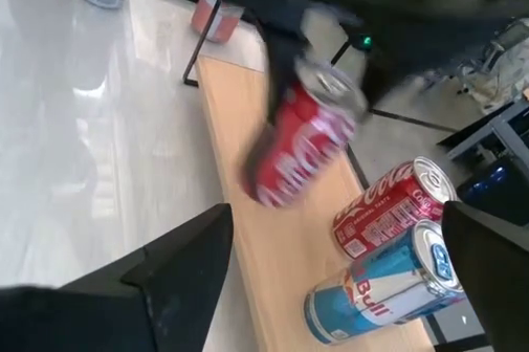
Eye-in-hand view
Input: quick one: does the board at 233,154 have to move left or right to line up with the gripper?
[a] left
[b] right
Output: b
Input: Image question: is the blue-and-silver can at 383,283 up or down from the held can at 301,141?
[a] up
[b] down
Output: b
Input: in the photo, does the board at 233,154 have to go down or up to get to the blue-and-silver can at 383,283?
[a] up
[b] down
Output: b
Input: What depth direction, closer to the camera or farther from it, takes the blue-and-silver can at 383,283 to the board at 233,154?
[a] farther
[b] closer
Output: a
